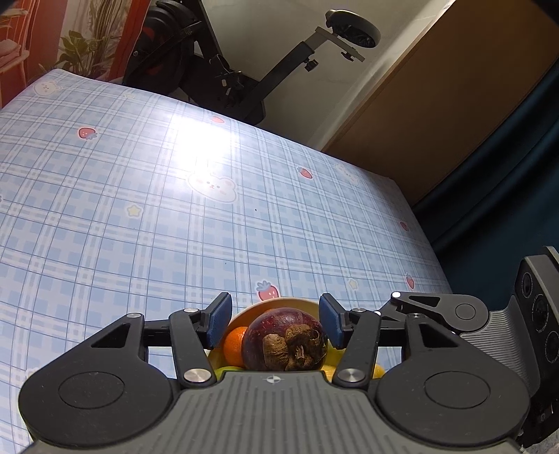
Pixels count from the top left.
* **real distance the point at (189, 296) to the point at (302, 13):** 1268 millimeters
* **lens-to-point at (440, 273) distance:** 502 millimeters
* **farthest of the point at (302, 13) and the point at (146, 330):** the point at (302, 13)
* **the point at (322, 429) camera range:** 42 millimeters
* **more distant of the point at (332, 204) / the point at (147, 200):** the point at (332, 204)
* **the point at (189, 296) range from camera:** 218 millimeters
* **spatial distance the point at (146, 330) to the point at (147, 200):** 197 millimeters
